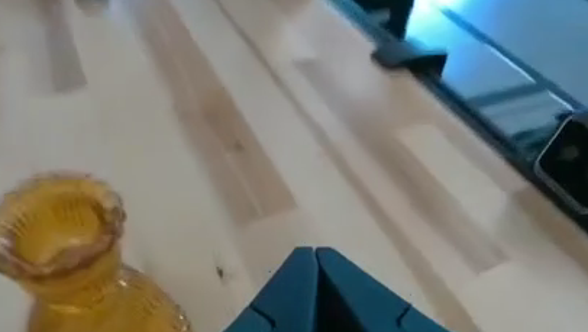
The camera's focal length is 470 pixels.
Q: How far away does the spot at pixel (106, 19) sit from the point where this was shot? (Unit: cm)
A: 39.0
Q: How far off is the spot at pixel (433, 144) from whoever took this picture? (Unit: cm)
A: 31.3
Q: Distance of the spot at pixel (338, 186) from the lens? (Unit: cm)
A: 27.8
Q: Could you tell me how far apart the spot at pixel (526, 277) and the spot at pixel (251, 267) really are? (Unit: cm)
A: 14.3
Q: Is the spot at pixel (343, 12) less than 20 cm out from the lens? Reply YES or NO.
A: NO.
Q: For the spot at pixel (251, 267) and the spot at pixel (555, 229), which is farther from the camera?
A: spot at pixel (555, 229)
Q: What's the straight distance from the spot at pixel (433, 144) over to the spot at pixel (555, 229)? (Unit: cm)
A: 8.8
